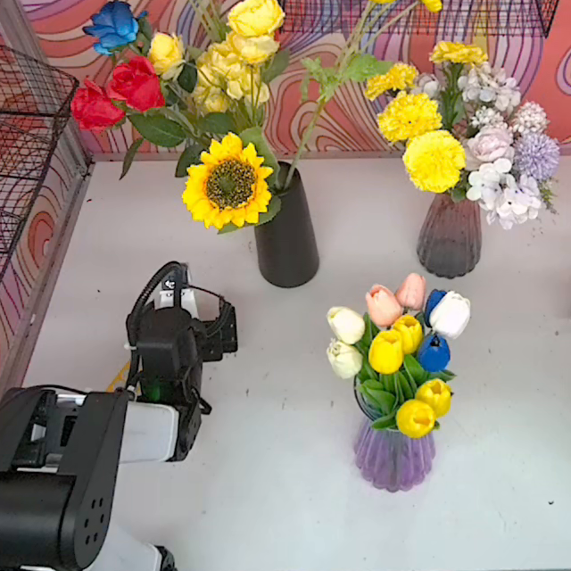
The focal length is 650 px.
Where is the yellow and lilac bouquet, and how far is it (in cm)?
(459, 120), 91.9 cm
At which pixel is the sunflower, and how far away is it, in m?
(229, 185), 0.669 m
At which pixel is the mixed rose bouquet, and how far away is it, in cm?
(212, 70), 76.4 cm
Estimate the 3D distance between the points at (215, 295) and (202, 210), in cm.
18.1
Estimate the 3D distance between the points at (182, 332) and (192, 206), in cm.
16.1
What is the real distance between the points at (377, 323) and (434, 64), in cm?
39.8
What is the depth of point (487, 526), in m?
0.82
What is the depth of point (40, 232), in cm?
112.4
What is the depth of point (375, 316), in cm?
67.0
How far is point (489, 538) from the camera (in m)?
0.81
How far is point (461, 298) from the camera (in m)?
0.67
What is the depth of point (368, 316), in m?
0.68
